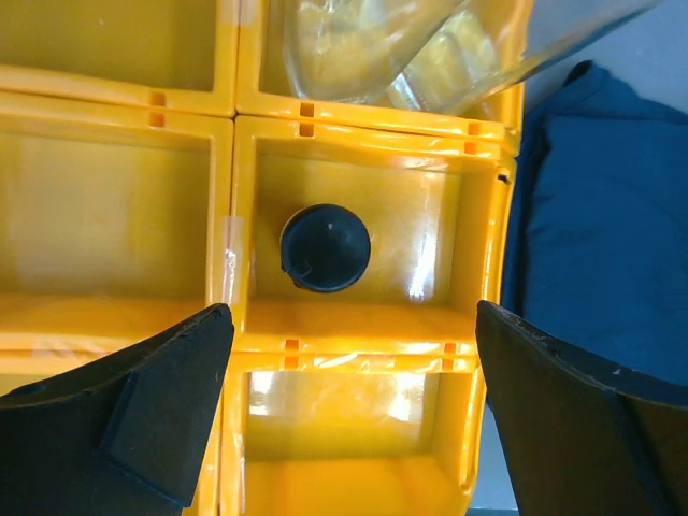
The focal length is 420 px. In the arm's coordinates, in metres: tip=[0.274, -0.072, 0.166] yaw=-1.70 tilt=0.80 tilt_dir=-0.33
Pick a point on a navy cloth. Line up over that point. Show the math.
Navy cloth: at (596, 266)
Going straight down, the gripper lands at: (334, 293)
Error right in the image ≈ 0.196 m
Error up in the image ≈ 0.000 m
Image right, in the arm's axes = (cos(yaw), sin(yaw)) = (cos(-1.70), sin(-1.70)) = (-0.129, -0.992)
Image up, in the arm's axes = (-sin(yaw), cos(yaw)) = (0.992, -0.129)
Move = error right × image right + error up × image up = 0.196 × (-0.129, -0.992) + 0.000 × (0.992, -0.129) = (-0.025, -0.194) m
Goal = tip + move = (0.274, -0.072) + (-0.025, -0.194) = (0.249, -0.266) m
Length of the move = √((-0.025)² + (-0.194)²) = 0.196 m
Lined up already (within 0.02 m)? 0.196 ≥ 0.02, so no
